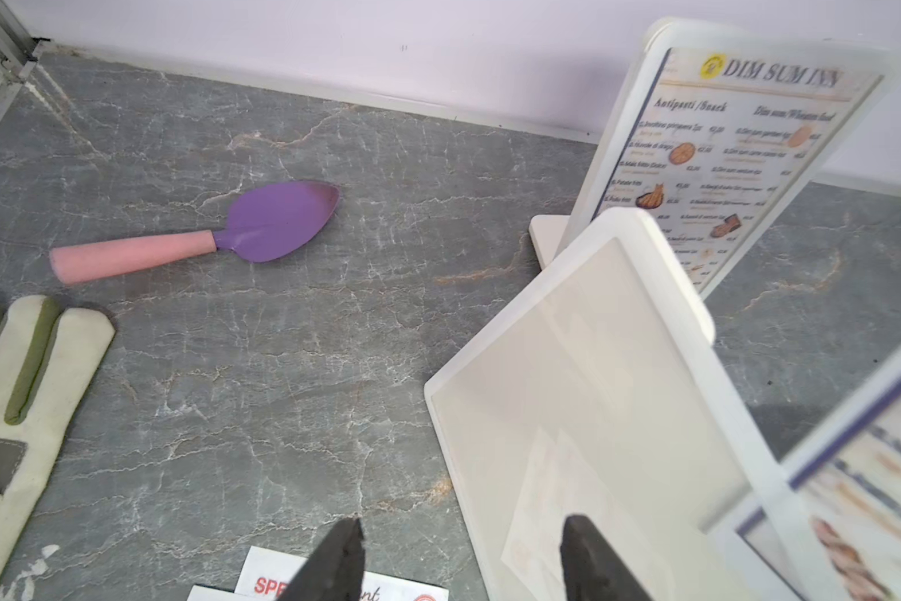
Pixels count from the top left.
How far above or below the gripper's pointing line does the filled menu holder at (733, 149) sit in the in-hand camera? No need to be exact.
Up by 7 cm

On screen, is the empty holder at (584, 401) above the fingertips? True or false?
True

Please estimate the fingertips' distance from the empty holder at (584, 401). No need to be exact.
10 cm

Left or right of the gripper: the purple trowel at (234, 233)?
Left

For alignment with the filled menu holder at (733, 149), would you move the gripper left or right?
Right

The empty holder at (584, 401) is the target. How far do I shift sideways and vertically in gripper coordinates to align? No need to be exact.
Right by 6 cm, then down by 2 cm

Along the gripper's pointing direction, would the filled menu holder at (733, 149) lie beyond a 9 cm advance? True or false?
True

